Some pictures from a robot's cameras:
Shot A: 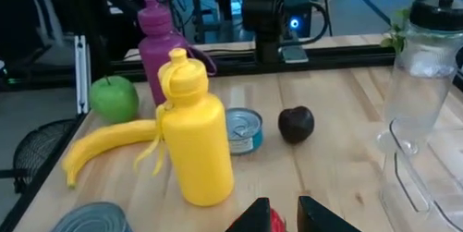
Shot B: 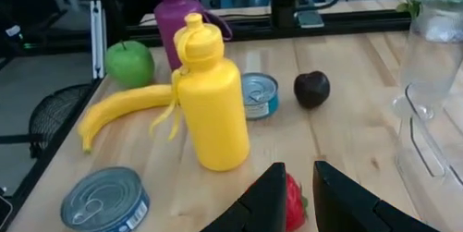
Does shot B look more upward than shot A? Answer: no
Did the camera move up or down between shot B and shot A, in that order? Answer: up
